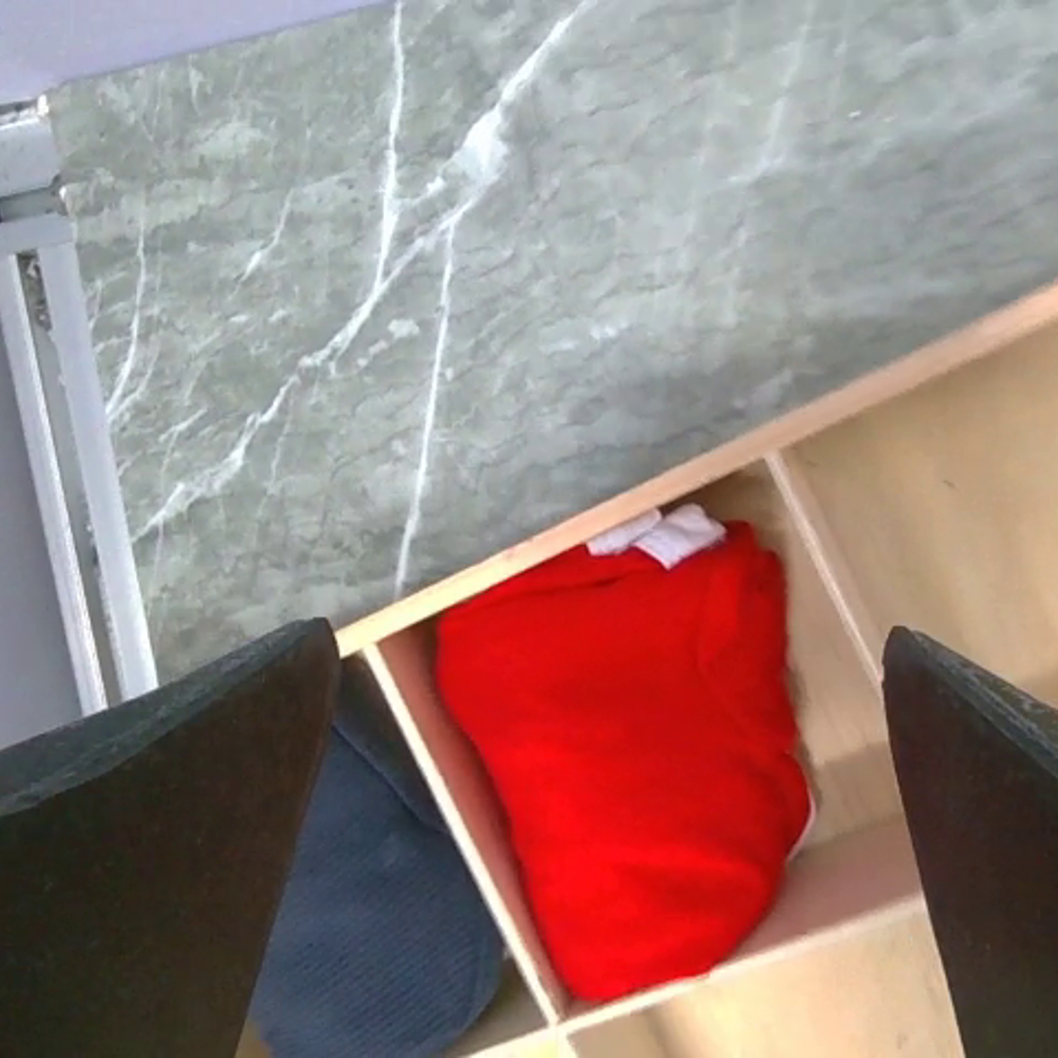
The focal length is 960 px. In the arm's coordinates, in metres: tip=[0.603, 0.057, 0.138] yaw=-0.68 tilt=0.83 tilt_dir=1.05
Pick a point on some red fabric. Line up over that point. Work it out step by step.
Red fabric: at (611, 660)
Where the gripper would land: (678, 587)
Gap right in the picture ≈ -0.015 m
Gap up in the picture ≈ -0.018 m
Picture right, in the arm's axes = (cos(yaw), sin(yaw)) = (cos(-0.68), sin(-0.68)) = (0.778, -0.629)
Picture up, in the arm's axes = (-sin(yaw), cos(yaw)) = (0.629, 0.778)
Move = gap right · picture right + gap up · picture up = -0.015 · (0.778, -0.629) + (-0.018) · (0.629, 0.778) = (-0.023, -0.005) m
Goal = tip + move = (0.603, 0.057) + (-0.023, -0.005) = (0.580, 0.052) m
Distance to move = √((-0.023)² + (-0.005)²) = 0.024 m
Already lined up (within 0.02 m)? 0.024 ≥ 0.02, so no
